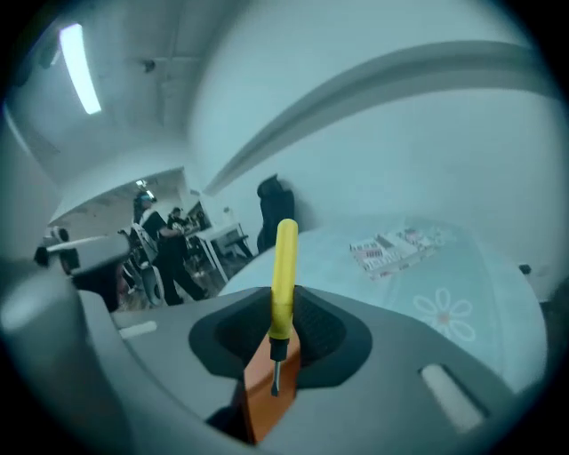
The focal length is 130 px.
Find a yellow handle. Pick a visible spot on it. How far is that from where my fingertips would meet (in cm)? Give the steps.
Where the fingertips would meet: pixel (276, 287), depth ≈ 10.7 cm
Yellow handle: pixel (287, 231), depth ≈ 11.5 cm
Ahead = object depth - fingertip depth = 11.5 - 10.7 = 0.8 cm
Right of the fingertips ≈ 0.9 cm
Down from the fingertips ≈ -4.7 cm
Total distance = √(ahead² + right² + down²) = √(0.8² + 0.9² + (-4.7)²) = 4.9 cm
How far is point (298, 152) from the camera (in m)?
0.90
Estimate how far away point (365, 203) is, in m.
0.73
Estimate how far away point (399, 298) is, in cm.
23.1
